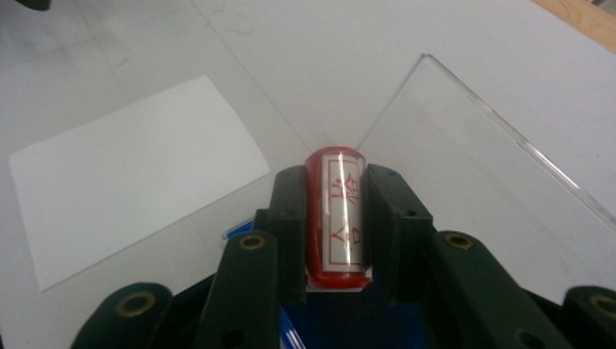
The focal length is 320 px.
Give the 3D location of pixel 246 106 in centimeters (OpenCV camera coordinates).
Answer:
(-4.7, -5.1, 24.1)

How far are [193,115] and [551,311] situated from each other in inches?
9.01

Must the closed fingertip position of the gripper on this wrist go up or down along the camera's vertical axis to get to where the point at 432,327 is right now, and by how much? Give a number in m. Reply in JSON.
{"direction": "down", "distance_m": 0.027}

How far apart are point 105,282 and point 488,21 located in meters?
0.387

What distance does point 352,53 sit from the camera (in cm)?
27.7

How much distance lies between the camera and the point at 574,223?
209mm

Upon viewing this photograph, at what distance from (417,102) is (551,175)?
10.9 centimetres

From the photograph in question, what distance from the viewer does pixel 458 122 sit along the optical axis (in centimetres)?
24.5

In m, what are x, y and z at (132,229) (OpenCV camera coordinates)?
(-0.106, 0.033, 0.191)

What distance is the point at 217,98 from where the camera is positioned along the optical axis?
0.244 metres

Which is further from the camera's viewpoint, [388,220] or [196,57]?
[196,57]

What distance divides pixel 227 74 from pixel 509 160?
226mm

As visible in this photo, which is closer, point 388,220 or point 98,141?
point 388,220

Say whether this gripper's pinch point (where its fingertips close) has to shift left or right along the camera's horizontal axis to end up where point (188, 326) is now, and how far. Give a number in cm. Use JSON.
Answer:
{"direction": "left", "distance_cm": 3.3}

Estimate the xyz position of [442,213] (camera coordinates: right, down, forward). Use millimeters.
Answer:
(89, 26, 207)

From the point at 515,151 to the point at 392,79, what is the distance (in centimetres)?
10.9

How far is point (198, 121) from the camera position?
0.761 ft

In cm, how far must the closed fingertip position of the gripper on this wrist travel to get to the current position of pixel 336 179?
1.7

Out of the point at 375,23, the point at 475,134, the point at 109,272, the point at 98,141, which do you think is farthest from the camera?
the point at 375,23

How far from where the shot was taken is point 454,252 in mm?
66

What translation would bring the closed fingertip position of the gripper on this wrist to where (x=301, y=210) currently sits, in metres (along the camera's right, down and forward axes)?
(-0.010, 0.003, -0.032)

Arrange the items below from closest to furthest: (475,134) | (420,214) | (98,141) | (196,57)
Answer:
(420,214) → (98,141) → (475,134) → (196,57)

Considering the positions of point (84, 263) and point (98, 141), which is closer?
point (84, 263)

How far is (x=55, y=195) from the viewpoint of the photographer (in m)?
0.198

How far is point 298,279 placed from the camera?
0.252 ft

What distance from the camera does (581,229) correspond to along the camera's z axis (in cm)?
20.7

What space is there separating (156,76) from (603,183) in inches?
13.61
